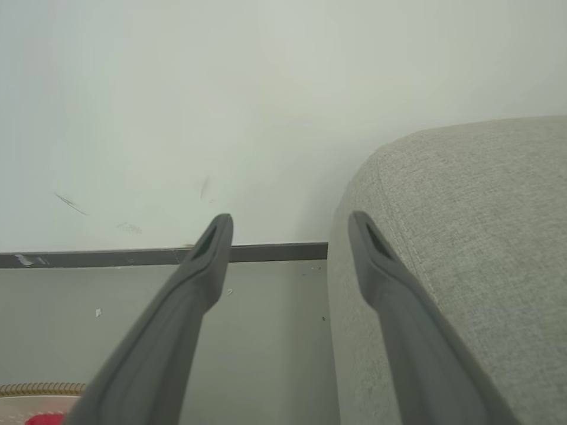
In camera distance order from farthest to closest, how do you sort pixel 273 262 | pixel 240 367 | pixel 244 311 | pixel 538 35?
pixel 273 262
pixel 244 311
pixel 240 367
pixel 538 35

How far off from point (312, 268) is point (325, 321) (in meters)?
0.11

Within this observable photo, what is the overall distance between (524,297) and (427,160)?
0.12 meters

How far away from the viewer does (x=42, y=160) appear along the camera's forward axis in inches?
17.50

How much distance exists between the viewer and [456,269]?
0.15 metres

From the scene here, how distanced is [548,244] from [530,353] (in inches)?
2.17

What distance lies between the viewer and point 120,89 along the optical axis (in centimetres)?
36.7

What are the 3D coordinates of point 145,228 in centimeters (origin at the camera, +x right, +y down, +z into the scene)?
(-25.7, 3.0, 53.9)

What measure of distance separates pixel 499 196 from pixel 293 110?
271mm

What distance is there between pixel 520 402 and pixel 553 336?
2.9 cm

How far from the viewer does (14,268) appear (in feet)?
2.05

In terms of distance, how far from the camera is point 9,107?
387 mm

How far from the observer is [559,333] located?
109 millimetres

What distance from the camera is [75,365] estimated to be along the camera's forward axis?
0.45 metres

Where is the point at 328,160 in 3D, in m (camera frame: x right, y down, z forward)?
(0.067, -0.077, 0.428)

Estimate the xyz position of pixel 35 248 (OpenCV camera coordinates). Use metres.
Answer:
(-0.526, 0.078, 0.594)

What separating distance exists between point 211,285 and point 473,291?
0.396ft

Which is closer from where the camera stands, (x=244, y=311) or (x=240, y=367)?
(x=240, y=367)

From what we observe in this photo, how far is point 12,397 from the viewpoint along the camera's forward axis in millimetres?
293

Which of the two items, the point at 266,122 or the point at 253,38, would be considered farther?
the point at 266,122

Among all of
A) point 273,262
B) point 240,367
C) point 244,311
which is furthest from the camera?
point 273,262

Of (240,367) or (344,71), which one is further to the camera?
(240,367)

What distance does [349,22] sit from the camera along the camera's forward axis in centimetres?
31.1
